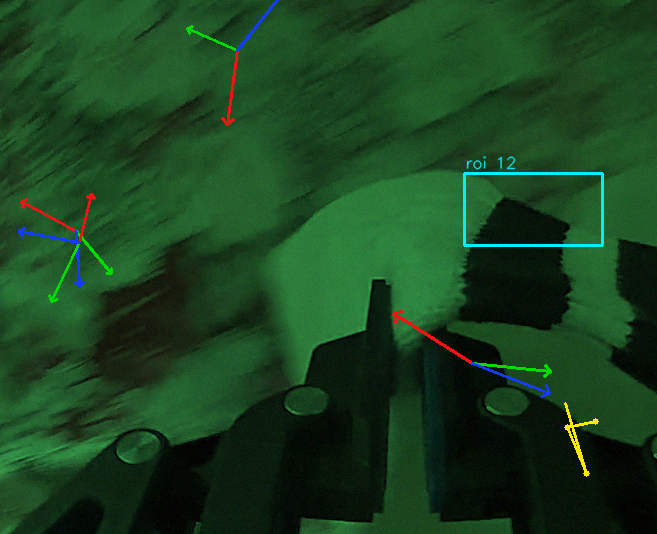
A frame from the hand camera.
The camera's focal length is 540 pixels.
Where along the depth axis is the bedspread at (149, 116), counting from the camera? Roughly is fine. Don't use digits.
Two hundred eighty-four millimetres.
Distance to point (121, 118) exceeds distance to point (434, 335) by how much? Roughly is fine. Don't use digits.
One hundred eighty millimetres.
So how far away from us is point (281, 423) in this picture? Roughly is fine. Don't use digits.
Seventy-nine millimetres.
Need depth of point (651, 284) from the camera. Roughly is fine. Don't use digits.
One hundred two millimetres.
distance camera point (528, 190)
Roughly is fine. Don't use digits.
Two hundred forty-five millimetres.
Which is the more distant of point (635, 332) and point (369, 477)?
Point (635, 332).
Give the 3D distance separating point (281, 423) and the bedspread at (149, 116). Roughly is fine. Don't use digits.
Two hundred forty-nine millimetres.
